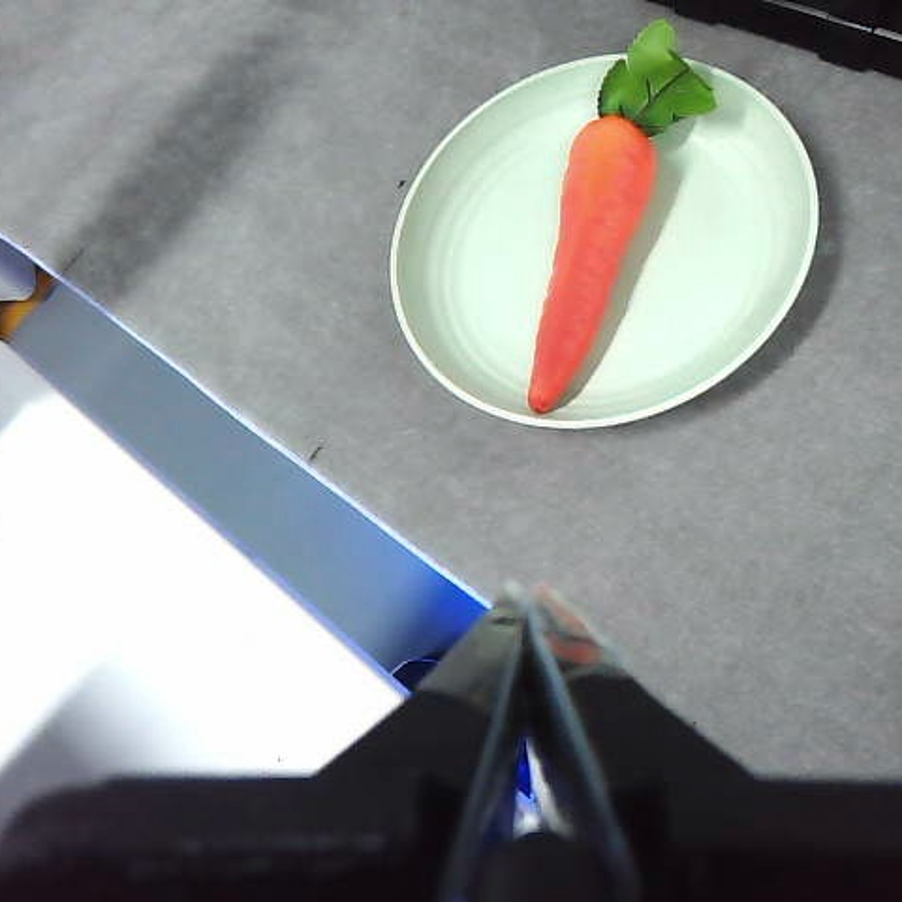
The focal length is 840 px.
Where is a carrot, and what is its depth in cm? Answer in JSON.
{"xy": [653, 89], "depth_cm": 39.9}
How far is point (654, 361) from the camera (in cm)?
39.1
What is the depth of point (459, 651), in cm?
10.8
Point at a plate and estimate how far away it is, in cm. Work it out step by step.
Location: (715, 267)
Opposite edges: (393, 242), (814, 242)
Span in the image = 814 − 393 = 421 px
Physical span ≈ 19.9 cm
Distance = focal length × physical span / span in the image = 840 × 19.9 / 421 = 39.7 cm
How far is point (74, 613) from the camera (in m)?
0.43
